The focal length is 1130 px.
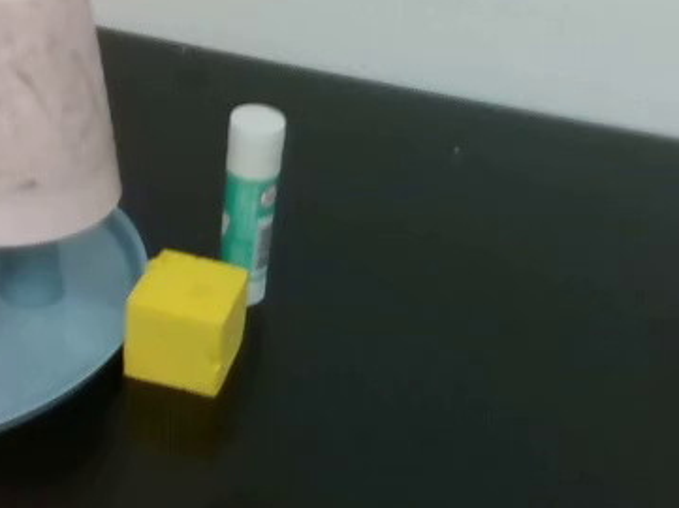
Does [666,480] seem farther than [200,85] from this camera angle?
No

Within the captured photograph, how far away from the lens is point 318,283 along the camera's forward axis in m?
0.446

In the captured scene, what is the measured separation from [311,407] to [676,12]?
295mm

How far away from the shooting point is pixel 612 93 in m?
0.585

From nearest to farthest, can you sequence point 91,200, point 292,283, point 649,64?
point 91,200 < point 292,283 < point 649,64

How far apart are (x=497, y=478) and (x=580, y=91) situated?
27.3 cm

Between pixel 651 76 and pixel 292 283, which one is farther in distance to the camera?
pixel 651 76

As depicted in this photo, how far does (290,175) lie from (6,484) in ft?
0.671

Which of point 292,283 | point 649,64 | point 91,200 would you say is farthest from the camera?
point 649,64

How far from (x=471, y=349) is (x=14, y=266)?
167 millimetres

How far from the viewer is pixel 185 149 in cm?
50.8

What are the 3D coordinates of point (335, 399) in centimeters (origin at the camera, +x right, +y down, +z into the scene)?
(-0.1, 5.1, 39.5)

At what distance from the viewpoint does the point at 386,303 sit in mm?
442

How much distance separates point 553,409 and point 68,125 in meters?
0.196

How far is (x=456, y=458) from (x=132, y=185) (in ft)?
0.616

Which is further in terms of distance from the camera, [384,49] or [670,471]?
[384,49]

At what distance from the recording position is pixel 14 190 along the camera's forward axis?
1.110ft

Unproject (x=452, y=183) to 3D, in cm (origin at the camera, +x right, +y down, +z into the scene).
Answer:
(5.2, -3.2, 51.9)

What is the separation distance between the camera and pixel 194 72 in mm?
562

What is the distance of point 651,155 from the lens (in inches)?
22.30

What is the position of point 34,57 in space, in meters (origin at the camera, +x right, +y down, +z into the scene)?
(-0.082, -0.053, 0.317)

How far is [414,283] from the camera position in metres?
0.455

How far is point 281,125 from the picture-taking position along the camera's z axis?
39.3cm
